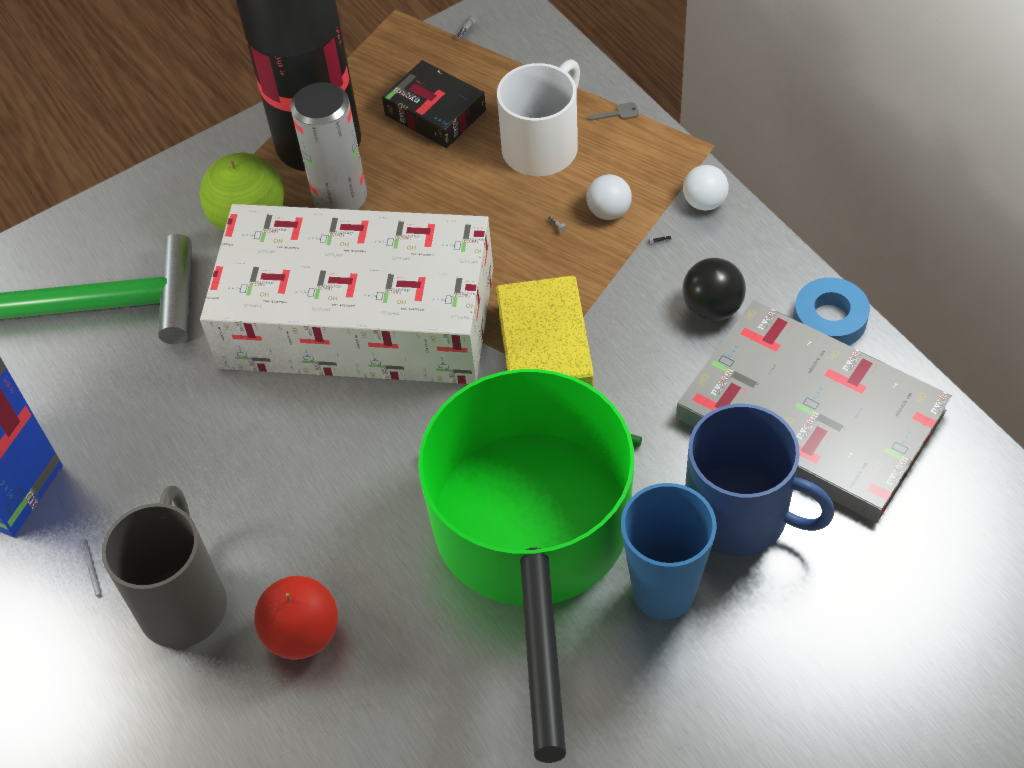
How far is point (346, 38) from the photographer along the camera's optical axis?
2.517m

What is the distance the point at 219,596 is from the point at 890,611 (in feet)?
1.757

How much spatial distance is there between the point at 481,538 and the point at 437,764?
0.194 m

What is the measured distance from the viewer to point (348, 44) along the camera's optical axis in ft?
8.230

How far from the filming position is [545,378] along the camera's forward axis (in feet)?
4.052

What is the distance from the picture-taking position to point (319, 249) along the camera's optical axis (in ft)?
4.396

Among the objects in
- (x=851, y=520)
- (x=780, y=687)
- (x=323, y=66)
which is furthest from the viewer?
(x=323, y=66)

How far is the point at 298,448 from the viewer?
131.3cm

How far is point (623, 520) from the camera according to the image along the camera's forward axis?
1.129 meters

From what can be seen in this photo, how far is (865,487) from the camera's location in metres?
1.235

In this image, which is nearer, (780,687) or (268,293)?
(780,687)

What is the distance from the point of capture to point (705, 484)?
1.165 m

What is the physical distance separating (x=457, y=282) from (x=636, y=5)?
1356 mm

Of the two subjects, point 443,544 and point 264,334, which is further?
point 264,334

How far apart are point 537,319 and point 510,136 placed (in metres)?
0.213

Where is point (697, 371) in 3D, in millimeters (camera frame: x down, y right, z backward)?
(-11, 165, -1337)

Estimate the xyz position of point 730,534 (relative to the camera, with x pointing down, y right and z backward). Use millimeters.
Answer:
(120, 175, -1205)
